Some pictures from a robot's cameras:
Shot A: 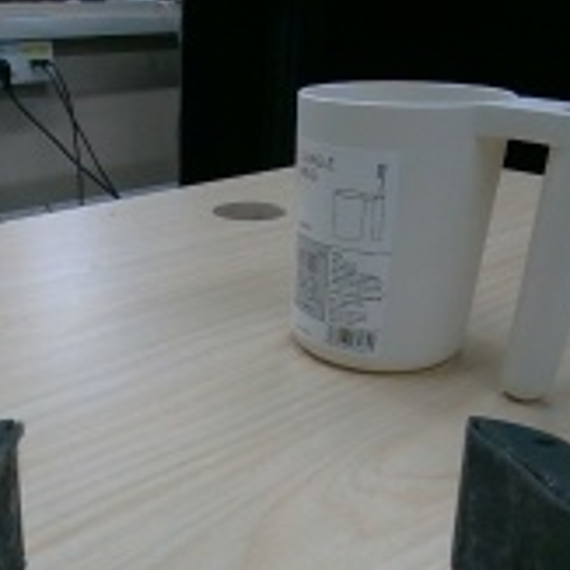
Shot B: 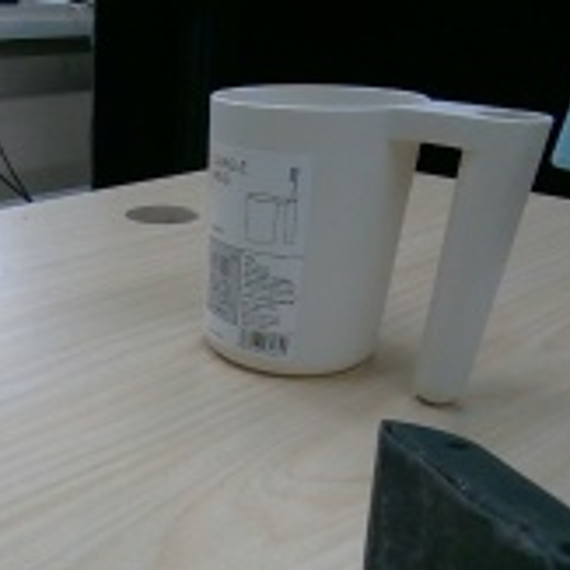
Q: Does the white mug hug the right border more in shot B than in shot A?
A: no
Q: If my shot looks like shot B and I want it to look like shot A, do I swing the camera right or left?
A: left
